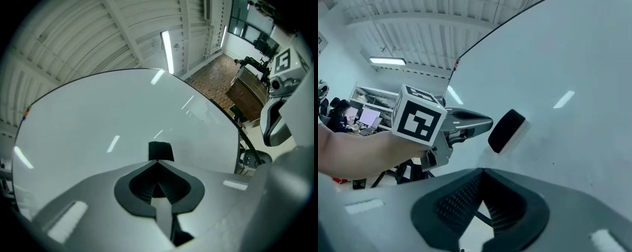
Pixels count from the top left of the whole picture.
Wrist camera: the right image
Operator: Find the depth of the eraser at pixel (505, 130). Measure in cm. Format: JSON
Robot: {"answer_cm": 27.6}
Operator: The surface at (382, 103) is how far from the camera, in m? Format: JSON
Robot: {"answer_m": 3.220}
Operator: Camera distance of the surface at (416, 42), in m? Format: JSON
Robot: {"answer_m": 2.015}
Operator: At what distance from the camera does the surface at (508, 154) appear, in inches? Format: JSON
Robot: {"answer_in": 11.3}
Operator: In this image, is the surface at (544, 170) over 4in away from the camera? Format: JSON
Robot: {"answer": true}
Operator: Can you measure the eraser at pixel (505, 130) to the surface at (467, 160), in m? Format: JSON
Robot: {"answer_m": 0.198}
